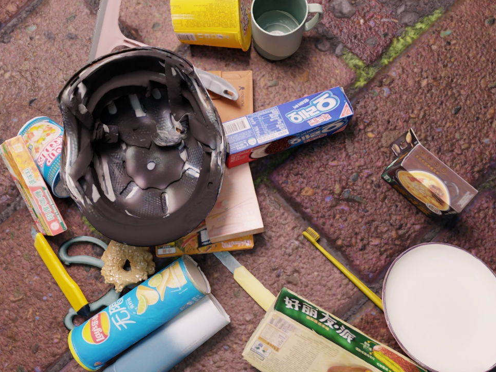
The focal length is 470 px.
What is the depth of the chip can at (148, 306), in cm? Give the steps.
Opposite edges: (72, 356), (201, 271)
True span across the view ≈ 22.7 cm
Span in pixels = sqrt((201 - 72)^2 + (356 - 271)^2) = 154 px
Depth = focal length * true span / span in pixels = 470 * 22.7 / 154 = 69.3 cm
